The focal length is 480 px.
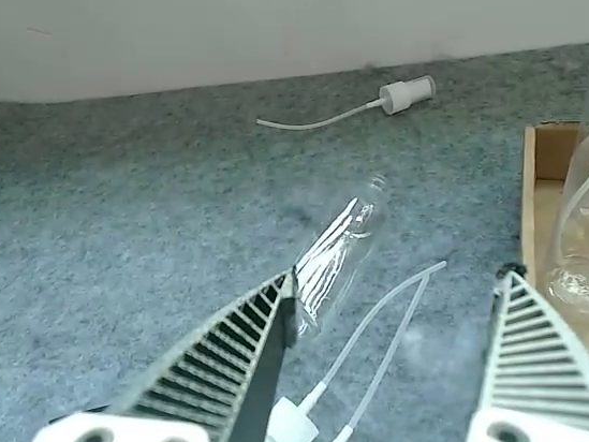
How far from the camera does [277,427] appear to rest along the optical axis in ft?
0.69

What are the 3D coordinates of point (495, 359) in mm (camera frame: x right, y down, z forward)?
(38, 26, 91)

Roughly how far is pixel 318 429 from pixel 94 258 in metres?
0.20

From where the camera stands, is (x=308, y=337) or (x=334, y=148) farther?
(x=334, y=148)

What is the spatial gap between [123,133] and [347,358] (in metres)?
0.31

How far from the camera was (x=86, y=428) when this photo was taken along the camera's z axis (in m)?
0.08

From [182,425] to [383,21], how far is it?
0.40 m

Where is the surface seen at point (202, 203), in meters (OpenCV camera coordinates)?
(-0.067, -0.013, 0.354)

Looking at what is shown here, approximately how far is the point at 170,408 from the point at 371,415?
161 millimetres

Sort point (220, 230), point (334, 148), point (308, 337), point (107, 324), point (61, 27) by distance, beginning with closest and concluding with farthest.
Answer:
point (308, 337), point (107, 324), point (220, 230), point (334, 148), point (61, 27)

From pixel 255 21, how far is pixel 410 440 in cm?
35.4

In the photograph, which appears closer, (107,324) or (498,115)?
(107,324)

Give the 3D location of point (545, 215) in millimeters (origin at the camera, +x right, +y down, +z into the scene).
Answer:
(147, -3, 280)

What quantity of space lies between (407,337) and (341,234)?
8.2cm

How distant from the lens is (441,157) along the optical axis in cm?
33.6

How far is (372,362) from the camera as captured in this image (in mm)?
241

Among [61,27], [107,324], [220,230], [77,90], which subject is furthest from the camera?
[77,90]

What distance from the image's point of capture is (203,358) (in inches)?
3.74

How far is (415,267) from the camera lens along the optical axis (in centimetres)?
27.5

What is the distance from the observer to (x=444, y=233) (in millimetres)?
289

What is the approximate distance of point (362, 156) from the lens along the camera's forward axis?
0.35 metres

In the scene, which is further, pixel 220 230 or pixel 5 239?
pixel 5 239

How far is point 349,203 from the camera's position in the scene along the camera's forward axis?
32.2cm
